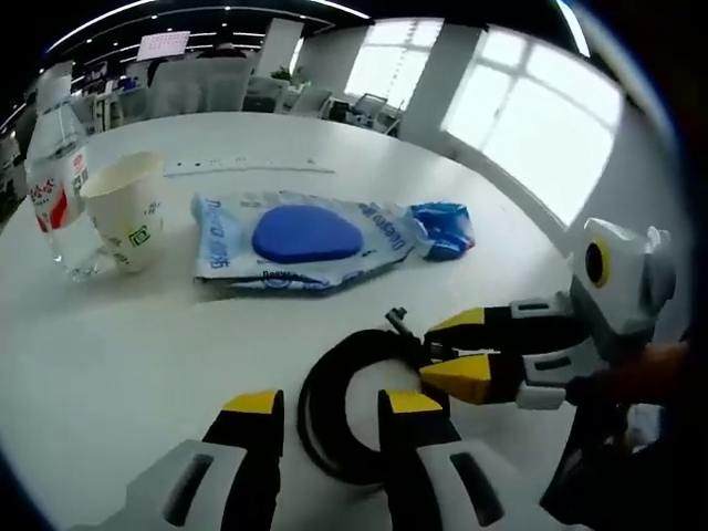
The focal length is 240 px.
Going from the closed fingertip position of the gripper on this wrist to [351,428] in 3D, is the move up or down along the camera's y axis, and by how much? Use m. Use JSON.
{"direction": "down", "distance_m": 0.045}

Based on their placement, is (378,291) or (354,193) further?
(354,193)

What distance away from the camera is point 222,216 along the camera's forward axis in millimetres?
194

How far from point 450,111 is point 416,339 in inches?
108.88

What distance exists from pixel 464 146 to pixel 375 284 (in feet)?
8.131

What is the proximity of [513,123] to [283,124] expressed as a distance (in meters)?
2.230

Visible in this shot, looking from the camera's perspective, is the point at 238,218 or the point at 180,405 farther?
the point at 238,218

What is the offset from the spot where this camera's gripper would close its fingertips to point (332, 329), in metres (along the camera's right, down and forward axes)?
(-0.009, -0.012, 0.045)

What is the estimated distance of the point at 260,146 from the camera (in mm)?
350

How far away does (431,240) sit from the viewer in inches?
10.36

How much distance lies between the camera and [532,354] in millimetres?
134

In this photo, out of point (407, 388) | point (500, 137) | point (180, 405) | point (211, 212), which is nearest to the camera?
point (180, 405)

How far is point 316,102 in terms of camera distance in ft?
5.987

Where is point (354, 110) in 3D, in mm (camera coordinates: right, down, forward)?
(77, -1889, 2164)

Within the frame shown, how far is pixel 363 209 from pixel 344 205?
0.024 m

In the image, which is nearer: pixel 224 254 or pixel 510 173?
pixel 224 254

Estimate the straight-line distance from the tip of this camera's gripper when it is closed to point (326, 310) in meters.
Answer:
0.061

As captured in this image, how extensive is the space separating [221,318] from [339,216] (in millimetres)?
167

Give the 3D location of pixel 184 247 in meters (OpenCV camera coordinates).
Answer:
(-0.151, -0.028, 0.178)

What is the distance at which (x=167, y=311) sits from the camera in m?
0.138

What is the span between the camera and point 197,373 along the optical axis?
0.120 metres

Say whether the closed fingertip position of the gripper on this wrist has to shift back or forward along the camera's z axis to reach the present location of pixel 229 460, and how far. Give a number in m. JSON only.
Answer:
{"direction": "back", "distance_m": 0.077}

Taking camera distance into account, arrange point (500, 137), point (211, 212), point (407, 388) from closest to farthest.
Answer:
1. point (407, 388)
2. point (211, 212)
3. point (500, 137)

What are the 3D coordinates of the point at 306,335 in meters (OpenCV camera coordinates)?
(-0.029, 0.041, 0.160)

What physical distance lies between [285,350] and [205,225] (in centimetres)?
13.4

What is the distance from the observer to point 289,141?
39.1 centimetres

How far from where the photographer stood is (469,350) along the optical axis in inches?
6.44
